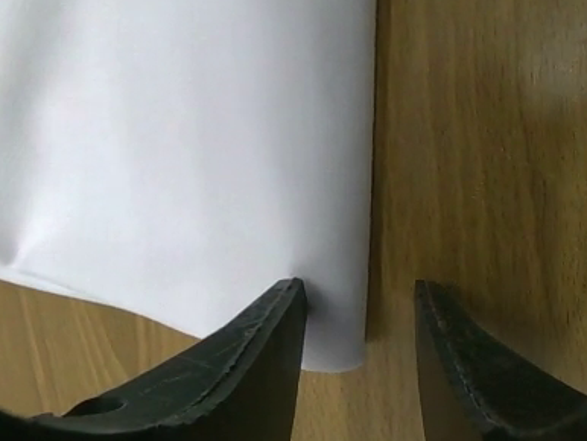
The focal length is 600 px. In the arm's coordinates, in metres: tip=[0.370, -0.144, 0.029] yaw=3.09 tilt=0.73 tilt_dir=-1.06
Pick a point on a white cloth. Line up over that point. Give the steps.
White cloth: at (131, 34)
Spot straight below the gripper: (372, 279)
Offset right in the picture ≈ -0.065 m
Offset up in the picture ≈ 0.063 m
Picture right, in the arm's axes = (cos(yaw), sin(yaw)) = (cos(3.09), sin(3.09)) = (-0.999, 0.052)
Picture up, in the arm's axes = (-sin(yaw), cos(yaw)) = (-0.052, -0.999)
Move = offset right · picture right + offset up · picture up = -0.065 · (-0.999, 0.052) + 0.063 · (-0.052, -0.999) = (0.062, -0.066) m
Goal = tip + move = (0.370, -0.144) + (0.062, -0.066) = (0.432, -0.210) m
Distance to move = √(0.062² + (-0.066)²) = 0.091 m
Lined up already (within 0.02 m)? 0.091 ≥ 0.02, so no
